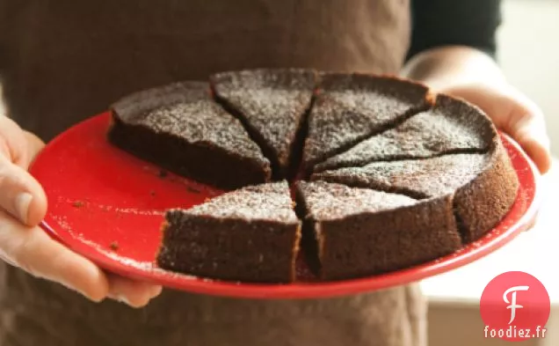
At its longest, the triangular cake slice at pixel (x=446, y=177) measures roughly 11.7cm.
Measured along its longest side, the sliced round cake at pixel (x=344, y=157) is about 25.2cm.
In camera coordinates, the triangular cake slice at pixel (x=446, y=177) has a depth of 59.5cm.
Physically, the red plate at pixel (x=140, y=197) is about 26.7cm in length.
